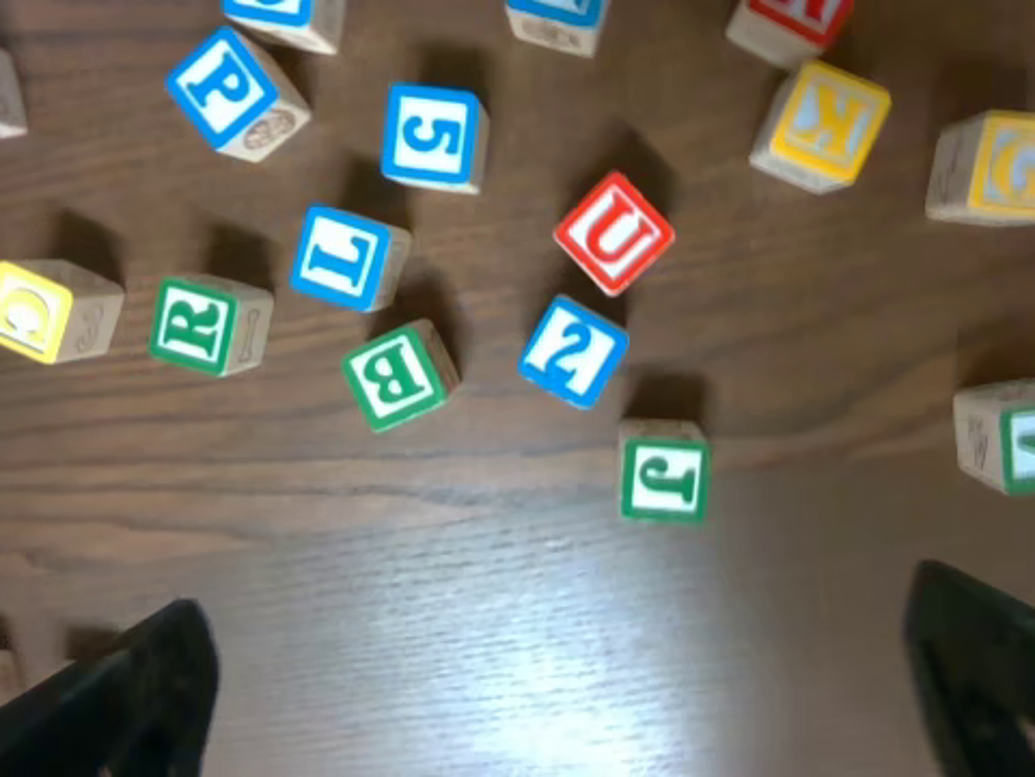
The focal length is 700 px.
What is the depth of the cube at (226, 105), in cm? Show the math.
Real size: about 3.4 cm
Endpoints: (199, 128), (276, 66)
Size in pixels = sqrt((276 - 199)^2 + (128 - 66)^2) = 99 px
Depth = focal length * real size / size in pixels = 700 * 3.4 / 99 = 24.0 cm
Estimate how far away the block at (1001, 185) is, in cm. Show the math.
Real size: about 3.6 cm
Endpoints: (997, 226), (1009, 112)
Size in pixels = sqrt((1009 - 997)^2 + (226 - 112)^2) = 115 px
Depth = focal length * real size / size in pixels = 700 * 3.6 / 115 = 21.9 cm
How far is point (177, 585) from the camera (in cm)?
30.0
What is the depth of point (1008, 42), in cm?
24.5
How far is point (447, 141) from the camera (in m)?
0.23
